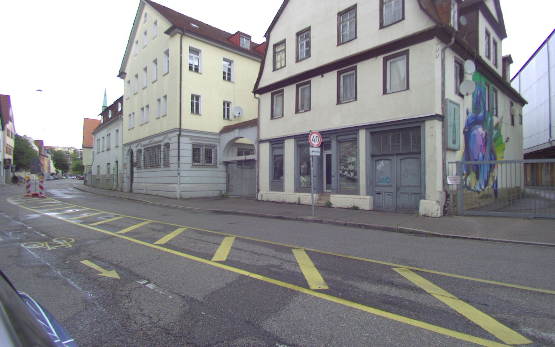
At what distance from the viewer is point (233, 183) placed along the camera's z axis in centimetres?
2185

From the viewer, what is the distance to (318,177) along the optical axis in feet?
47.3

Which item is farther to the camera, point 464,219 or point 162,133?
point 162,133

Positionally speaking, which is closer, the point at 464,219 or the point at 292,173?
the point at 464,219

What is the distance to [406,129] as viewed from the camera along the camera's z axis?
11.5 meters

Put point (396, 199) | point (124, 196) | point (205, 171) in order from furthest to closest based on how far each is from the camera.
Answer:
1. point (124, 196)
2. point (205, 171)
3. point (396, 199)

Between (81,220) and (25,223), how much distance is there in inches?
60.4

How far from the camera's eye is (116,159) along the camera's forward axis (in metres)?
29.2

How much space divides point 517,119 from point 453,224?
16.2 meters

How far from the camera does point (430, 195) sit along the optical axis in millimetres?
10602

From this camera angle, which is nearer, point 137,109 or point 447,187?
point 447,187

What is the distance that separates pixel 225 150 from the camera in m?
20.9

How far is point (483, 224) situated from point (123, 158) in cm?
2863

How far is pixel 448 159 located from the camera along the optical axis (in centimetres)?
1104

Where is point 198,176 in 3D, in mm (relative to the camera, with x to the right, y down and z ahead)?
(-5163, 267, 19975)

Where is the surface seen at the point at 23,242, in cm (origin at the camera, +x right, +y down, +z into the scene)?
(-569, 155, 656)

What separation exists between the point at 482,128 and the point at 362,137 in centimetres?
651

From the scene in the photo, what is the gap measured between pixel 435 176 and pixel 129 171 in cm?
2544

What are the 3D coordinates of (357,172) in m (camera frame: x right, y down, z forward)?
(3.82, -0.02, 13.05)

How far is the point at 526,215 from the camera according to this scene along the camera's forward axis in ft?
32.0

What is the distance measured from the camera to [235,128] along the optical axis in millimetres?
19608

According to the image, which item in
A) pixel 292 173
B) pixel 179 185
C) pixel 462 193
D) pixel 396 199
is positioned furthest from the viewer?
pixel 179 185

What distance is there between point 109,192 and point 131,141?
19.7 feet
